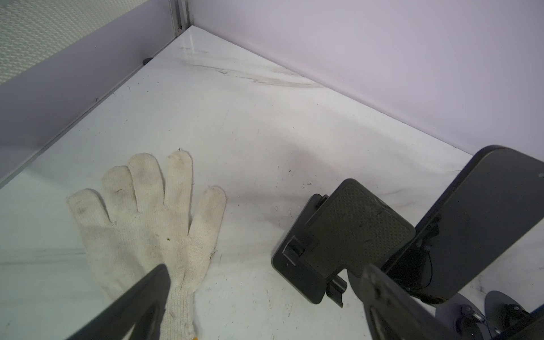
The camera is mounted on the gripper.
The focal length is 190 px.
1. Say the depth of the point at (363, 27). Measure in cm. Return JSON.
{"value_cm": 33.9}
2. For this image, determine the depth of the point at (385, 120). Measure in cm. Return JSON.
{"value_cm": 39.7}
3. Please report the distance between the lens and the point at (161, 93). Measure in cm. Return JSON.
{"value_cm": 31.1}
4. the point at (391, 200) vs the point at (240, 201), which is further away
Return JSON.
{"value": "point at (391, 200)"}
5. Tell me how far it is between the point at (391, 200) and the point at (240, 201). Measure in cm. Return JSON.
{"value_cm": 24.4}
6. The point at (385, 120) from the point at (161, 93), distance? Measure in cm. Return JSON.
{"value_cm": 42.6}
